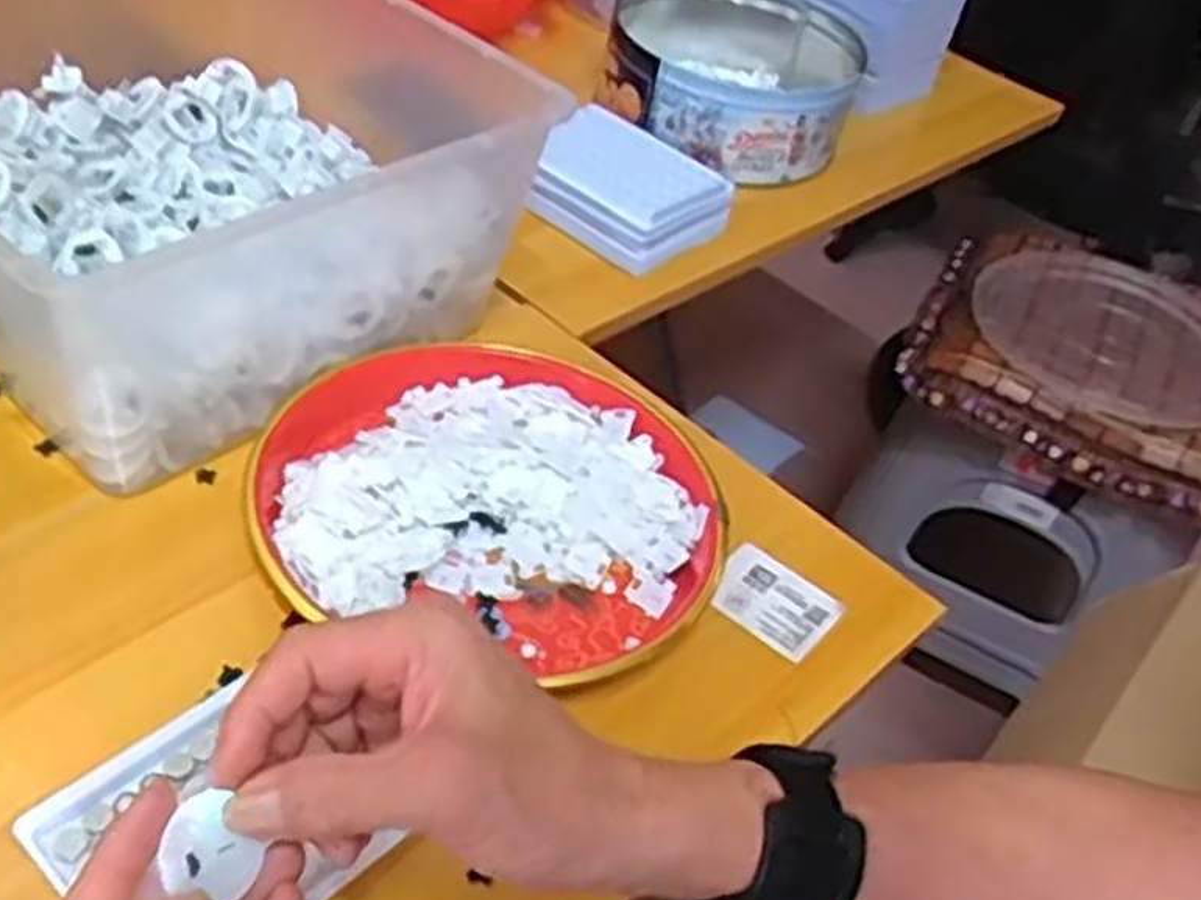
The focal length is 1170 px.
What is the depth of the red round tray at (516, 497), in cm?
58.2
